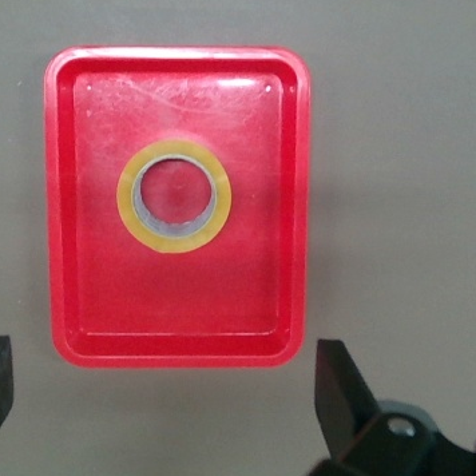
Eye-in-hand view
### Looking down the gripper's axis, how far ahead of the tips is the red tray @ (171, 276)? (in mm)
Roughly 388 mm ahead of the tips.

### Looking down the gripper's axis, how far ahead of the tips is the tape @ (163, 235)? (in mm)
Roughly 338 mm ahead of the tips.

### What direction, left or right, puts the gripper in line with the tape @ (163, 235)?
Pretty sure it's left.

